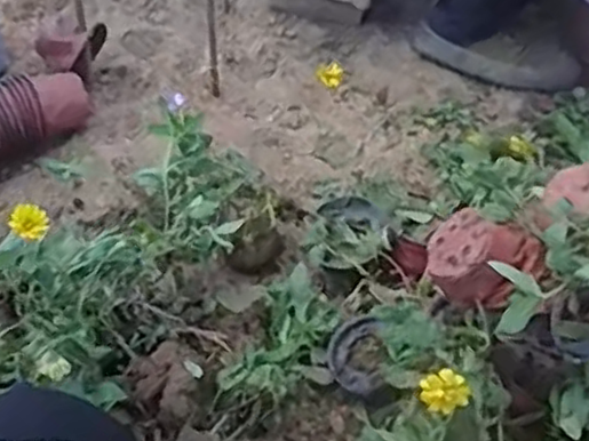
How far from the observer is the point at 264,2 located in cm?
132.1

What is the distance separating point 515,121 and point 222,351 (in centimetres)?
57.1

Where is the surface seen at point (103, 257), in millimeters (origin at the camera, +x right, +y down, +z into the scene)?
(-177, 34, 711)

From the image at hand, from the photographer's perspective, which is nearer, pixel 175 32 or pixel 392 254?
pixel 392 254

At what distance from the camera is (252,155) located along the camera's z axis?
1.08m

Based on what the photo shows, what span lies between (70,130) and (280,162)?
308 mm

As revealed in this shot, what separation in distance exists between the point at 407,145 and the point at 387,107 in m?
0.08

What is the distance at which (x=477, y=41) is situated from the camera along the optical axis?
120.2 cm

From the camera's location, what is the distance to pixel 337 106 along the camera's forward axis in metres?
1.16

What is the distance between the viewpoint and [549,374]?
640 mm

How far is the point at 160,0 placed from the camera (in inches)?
52.44

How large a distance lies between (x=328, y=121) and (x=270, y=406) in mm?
481

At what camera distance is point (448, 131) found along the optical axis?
3.664 feet

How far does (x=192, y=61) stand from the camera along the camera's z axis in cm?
125.3

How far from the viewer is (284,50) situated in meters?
1.24

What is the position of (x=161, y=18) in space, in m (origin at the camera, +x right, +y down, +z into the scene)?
(-0.228, -0.345, 1.312)

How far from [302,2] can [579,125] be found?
0.48 metres

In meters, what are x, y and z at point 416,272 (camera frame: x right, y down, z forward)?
(0.139, 0.059, 0.894)

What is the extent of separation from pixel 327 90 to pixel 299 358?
0.49m
